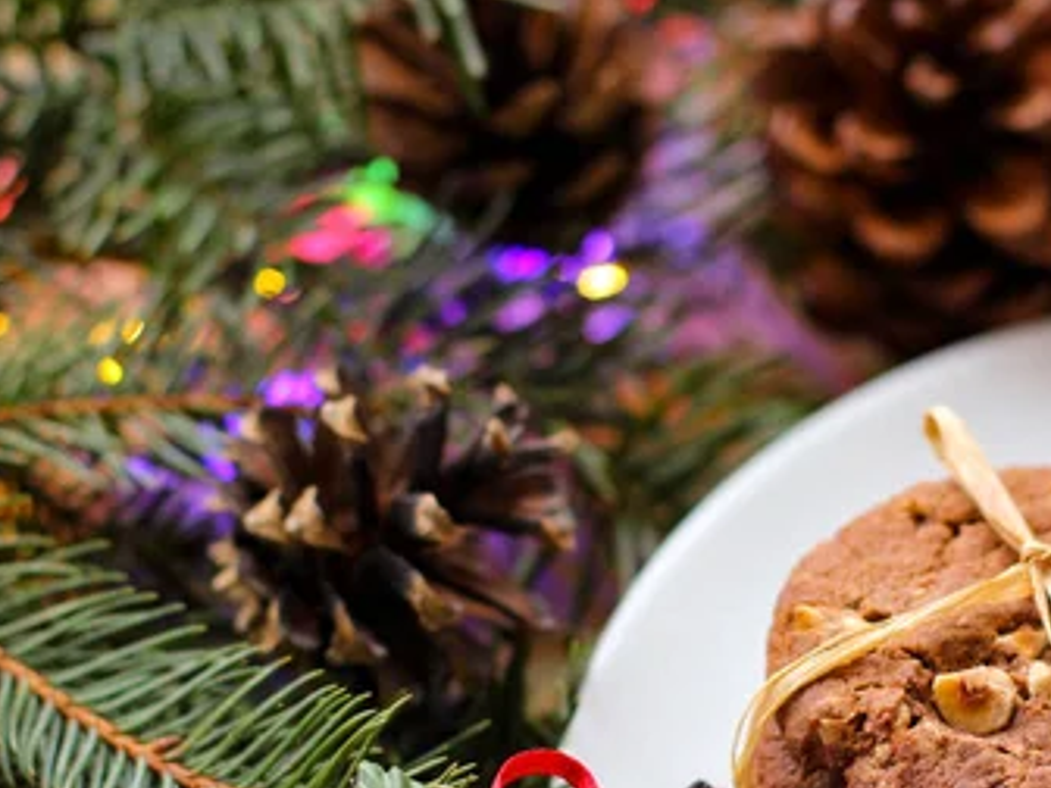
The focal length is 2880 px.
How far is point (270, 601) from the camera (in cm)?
37.1
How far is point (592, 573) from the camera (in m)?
0.426
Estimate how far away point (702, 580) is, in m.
0.408
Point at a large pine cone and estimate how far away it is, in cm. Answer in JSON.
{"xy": [398, 539], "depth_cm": 37.1}
